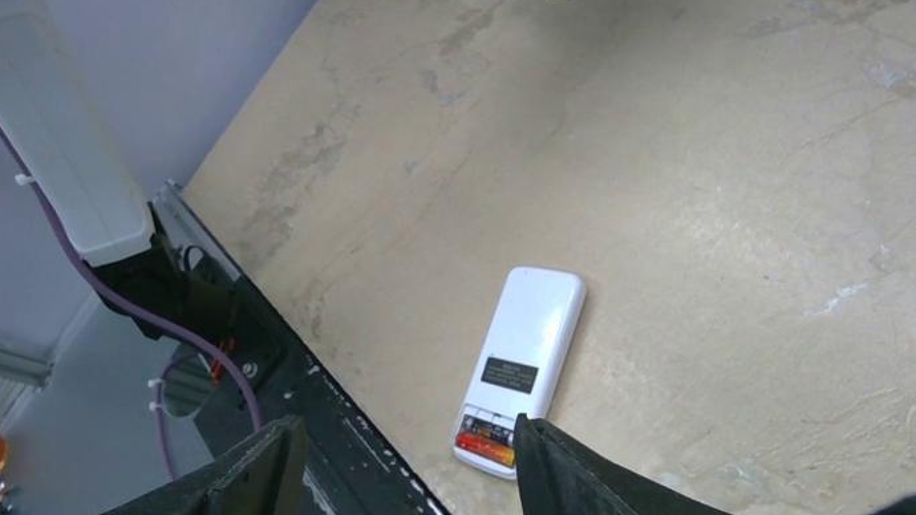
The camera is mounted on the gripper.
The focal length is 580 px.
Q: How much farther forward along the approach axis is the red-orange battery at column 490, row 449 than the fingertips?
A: Roughly 9.9cm.
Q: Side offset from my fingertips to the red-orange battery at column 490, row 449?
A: Probably 4.7cm right.
